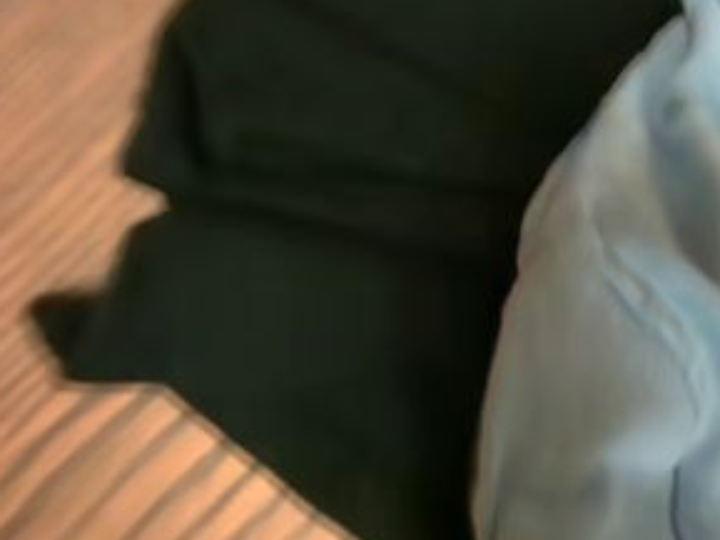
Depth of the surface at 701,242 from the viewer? About 6.7 in.
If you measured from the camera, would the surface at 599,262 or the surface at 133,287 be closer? The surface at 599,262 is closest.
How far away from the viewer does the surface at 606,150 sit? Roughly 7.0 in from the viewpoint.
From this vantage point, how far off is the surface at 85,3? It's roughly 8.2 in from the lens.
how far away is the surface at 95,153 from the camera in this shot It's 8.3 in away.
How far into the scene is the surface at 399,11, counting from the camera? Maybe 7.4 in.
